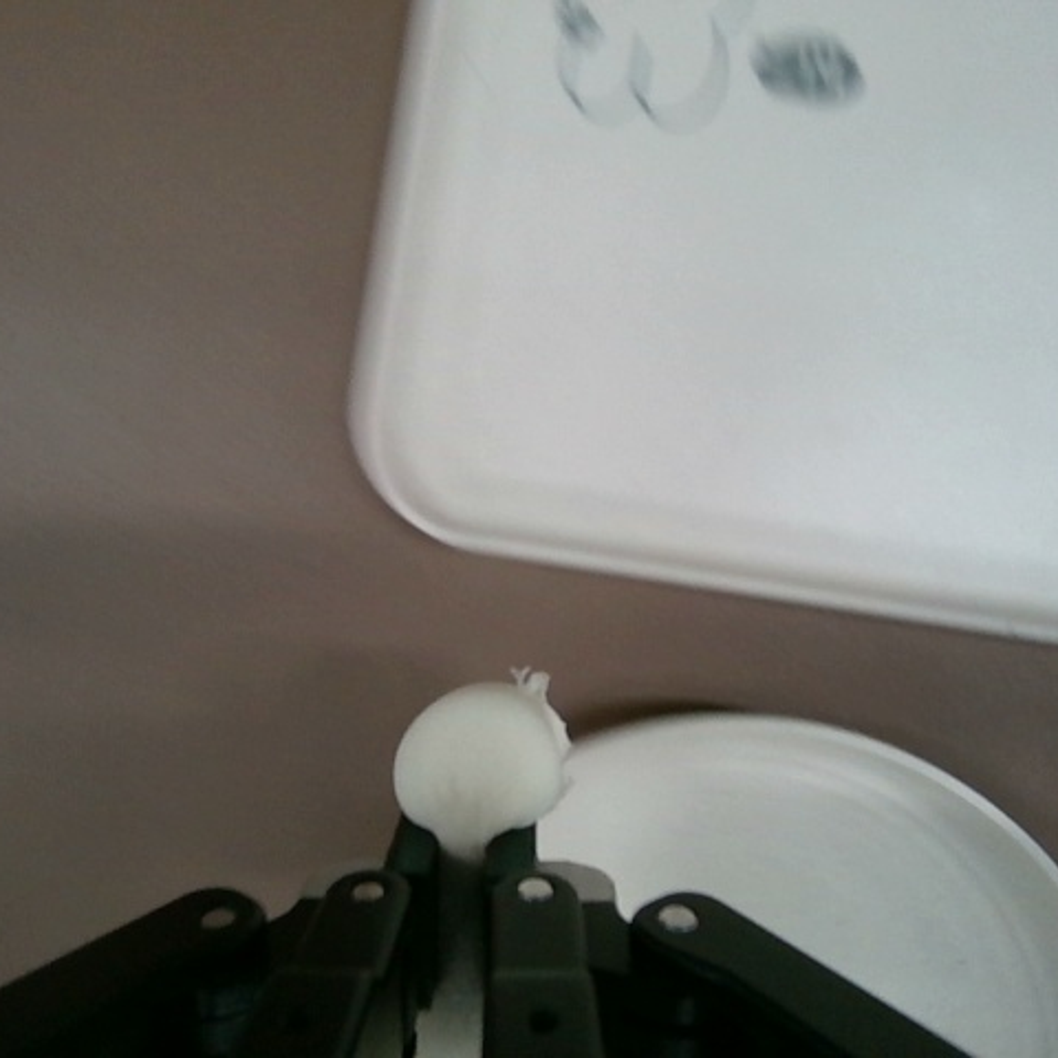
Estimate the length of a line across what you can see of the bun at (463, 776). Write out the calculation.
True size ≈ 2.9 cm
Endpoints: (406, 815), (556, 714)
Apparent size = sqrt((556 - 406)^2 + (815 - 714)^2) = 181 px
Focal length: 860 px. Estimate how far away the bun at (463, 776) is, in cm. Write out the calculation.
Depth = focal length * true size / apparent size = 860 * 2.9 / 181 = 13.8 cm
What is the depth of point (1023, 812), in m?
0.22
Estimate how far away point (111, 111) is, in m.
0.24
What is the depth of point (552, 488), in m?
0.23
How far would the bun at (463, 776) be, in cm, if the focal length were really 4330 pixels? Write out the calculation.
Depth = focal length * true size / apparent size = 4330 * 2.9 / 181 = 69.4 cm
